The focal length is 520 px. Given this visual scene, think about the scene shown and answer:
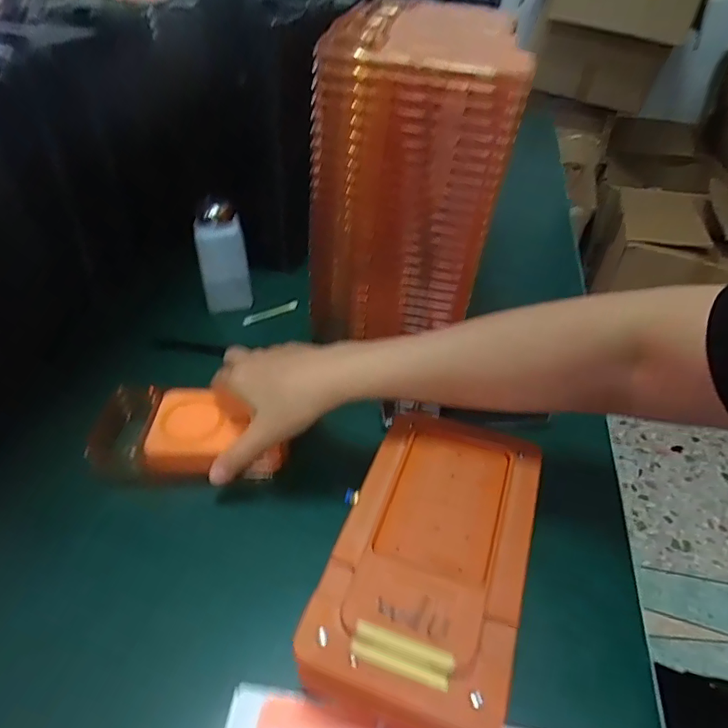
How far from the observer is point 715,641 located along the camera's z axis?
3.524 feet

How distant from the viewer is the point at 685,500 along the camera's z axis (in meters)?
1.36

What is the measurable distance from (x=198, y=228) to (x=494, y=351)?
0.38 metres

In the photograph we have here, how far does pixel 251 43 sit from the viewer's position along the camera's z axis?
0.53m

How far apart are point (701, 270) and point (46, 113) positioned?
60.43 inches

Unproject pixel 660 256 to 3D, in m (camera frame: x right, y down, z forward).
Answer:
(0.838, -0.304, 1.455)

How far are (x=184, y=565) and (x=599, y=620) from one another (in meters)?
0.39

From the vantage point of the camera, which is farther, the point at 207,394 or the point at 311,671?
the point at 207,394

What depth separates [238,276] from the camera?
0.61 metres

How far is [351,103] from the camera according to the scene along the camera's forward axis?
16.24 inches

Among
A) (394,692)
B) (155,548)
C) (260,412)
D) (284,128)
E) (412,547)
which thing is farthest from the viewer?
(284,128)

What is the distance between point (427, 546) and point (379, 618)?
0.183ft

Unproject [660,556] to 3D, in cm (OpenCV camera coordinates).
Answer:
(70.0, 45.4, 121.4)

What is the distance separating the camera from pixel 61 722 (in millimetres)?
437

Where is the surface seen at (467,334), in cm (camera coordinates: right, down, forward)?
(7.0, -2.0, 34.9)

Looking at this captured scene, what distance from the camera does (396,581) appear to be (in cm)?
30.0

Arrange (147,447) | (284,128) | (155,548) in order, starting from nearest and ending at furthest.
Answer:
1. (147,447)
2. (155,548)
3. (284,128)

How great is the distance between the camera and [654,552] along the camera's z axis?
4.006 feet

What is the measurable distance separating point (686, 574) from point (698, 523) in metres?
0.18

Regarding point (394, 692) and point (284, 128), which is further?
point (284, 128)

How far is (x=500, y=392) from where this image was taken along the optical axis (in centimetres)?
35.3

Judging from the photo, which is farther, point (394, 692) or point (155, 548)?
point (155, 548)

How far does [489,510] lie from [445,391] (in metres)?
0.09
